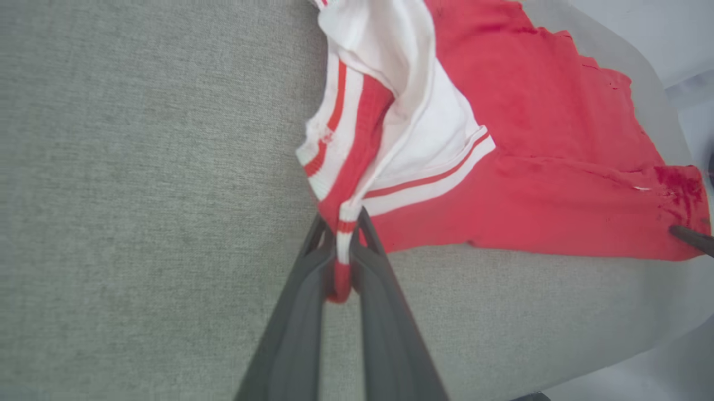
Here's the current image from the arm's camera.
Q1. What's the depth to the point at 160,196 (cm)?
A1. 13.5 cm

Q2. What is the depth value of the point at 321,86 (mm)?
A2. 181 mm

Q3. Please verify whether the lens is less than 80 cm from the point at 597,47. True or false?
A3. true

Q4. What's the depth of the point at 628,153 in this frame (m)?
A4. 0.297 m

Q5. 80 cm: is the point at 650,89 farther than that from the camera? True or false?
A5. false

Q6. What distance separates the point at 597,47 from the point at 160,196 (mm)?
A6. 532 mm

